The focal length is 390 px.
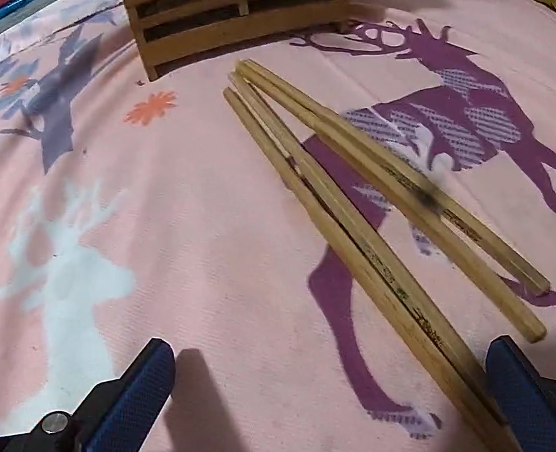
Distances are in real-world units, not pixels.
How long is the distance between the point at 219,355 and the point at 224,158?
8.8 centimetres

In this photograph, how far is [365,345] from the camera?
116 mm

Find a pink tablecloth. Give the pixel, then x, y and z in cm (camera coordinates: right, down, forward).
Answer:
(179, 209), at (-4.1, -0.7, 15.6)

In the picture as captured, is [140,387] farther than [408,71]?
No

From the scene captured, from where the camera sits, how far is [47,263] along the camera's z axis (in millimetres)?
147

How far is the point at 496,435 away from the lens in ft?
0.30

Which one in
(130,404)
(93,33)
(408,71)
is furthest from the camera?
(93,33)

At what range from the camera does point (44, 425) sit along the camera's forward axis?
0.221 ft

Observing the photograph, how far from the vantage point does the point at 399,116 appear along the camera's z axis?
176 millimetres

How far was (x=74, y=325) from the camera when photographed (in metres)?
0.13

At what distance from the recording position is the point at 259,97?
0.19m

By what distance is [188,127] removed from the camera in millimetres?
186

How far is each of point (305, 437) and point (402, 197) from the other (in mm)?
94

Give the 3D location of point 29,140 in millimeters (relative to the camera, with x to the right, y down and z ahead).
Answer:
(-157, -53, 201)

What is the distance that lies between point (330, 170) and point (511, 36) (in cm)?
20.1

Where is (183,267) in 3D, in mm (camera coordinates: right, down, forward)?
(-35, 15, 140)

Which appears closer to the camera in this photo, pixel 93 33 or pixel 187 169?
pixel 187 169

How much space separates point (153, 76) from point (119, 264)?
0.444ft
